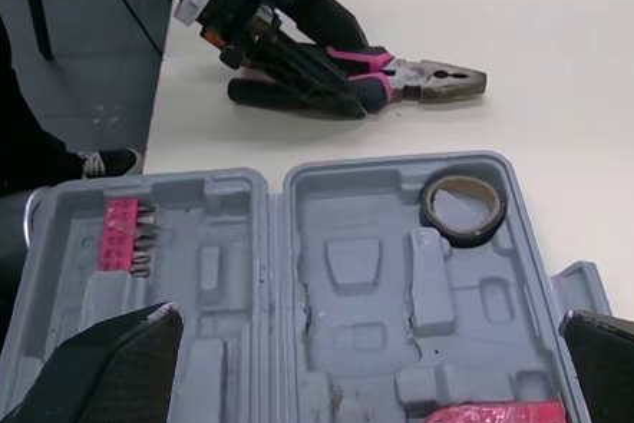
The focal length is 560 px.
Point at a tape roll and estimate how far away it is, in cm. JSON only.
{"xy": [462, 205], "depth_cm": 28.7}
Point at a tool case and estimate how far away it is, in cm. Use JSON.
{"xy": [314, 366], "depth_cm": 25.5}
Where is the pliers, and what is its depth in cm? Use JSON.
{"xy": [379, 79], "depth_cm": 32.8}
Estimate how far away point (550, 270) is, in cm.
28.1
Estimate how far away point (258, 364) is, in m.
0.24
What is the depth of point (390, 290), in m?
0.27
